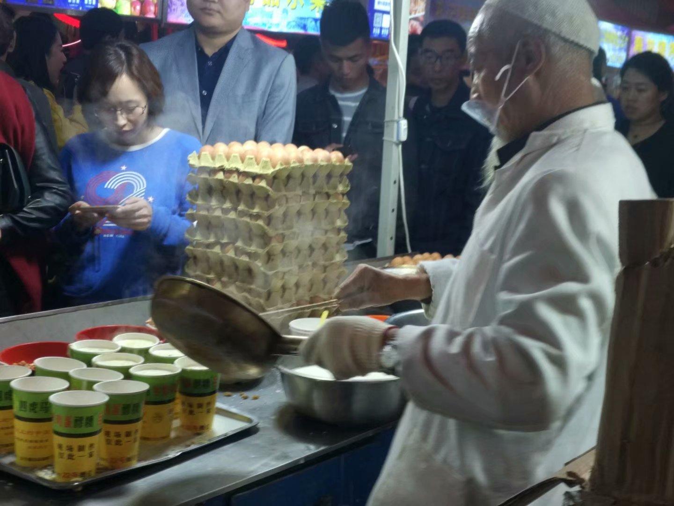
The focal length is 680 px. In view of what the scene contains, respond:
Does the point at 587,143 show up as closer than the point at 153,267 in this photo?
Yes

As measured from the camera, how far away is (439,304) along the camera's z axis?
1.43 metres

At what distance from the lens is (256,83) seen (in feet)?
8.38

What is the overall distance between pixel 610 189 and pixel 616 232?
0.07 m

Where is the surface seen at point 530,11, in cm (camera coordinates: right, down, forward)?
(33, -42, 118)

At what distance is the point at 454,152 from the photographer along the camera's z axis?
3.43 m

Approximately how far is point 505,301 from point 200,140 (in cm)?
159

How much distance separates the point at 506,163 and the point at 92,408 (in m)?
0.90

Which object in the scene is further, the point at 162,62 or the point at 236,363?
the point at 162,62

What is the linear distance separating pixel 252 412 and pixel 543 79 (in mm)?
1118

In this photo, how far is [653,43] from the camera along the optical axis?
3.70m

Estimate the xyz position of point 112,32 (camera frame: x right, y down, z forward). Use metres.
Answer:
(-0.68, -0.67, 2.06)

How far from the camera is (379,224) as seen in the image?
320cm

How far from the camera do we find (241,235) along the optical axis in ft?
7.14

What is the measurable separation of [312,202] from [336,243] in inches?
8.7

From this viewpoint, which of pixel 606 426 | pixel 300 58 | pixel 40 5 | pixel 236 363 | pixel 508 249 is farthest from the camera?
pixel 300 58

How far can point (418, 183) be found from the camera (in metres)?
3.43

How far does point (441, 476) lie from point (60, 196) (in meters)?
1.40

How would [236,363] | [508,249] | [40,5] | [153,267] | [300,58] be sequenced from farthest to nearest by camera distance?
[300,58] > [153,267] > [40,5] > [236,363] > [508,249]

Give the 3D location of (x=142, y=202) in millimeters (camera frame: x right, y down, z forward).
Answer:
(-626, -162, 2197)

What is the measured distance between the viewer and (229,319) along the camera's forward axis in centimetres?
129

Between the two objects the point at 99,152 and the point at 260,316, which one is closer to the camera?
the point at 260,316

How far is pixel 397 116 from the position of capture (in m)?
3.05
